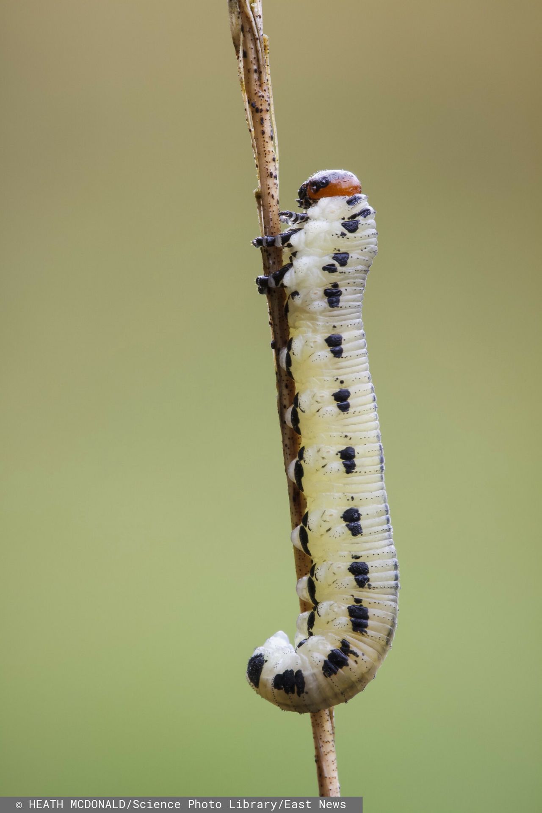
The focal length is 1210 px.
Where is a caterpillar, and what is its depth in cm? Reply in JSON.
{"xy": [331, 454], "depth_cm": 4.7}
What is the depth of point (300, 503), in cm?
4.7
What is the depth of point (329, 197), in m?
0.049
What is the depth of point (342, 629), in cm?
4.5
